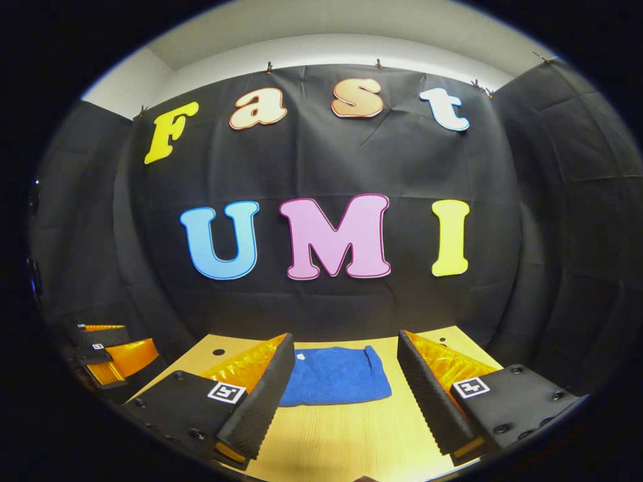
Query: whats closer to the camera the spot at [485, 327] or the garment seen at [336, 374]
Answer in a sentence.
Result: Of the spot at [485, 327] and the garment seen at [336, 374], the camera is closer to the garment seen at [336, 374].
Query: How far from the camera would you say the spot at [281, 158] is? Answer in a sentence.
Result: In camera coordinates, the spot at [281, 158] has a depth of 689 mm.
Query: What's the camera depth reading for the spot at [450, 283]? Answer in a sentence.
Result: In camera coordinates, the spot at [450, 283] has a depth of 716 mm.
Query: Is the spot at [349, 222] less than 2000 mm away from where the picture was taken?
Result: Yes
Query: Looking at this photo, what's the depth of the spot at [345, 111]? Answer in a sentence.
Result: The depth at the spot at [345, 111] is 656 mm.
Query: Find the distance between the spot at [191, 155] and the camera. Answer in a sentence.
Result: The spot at [191, 155] sits 694 mm from the camera.
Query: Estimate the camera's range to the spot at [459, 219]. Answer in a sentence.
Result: The picture puts the spot at [459, 219] at a depth of 676 mm.
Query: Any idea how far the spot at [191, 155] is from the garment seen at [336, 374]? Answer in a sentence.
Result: Going straight from the spot at [191, 155] to the garment seen at [336, 374] covers 1054 mm.
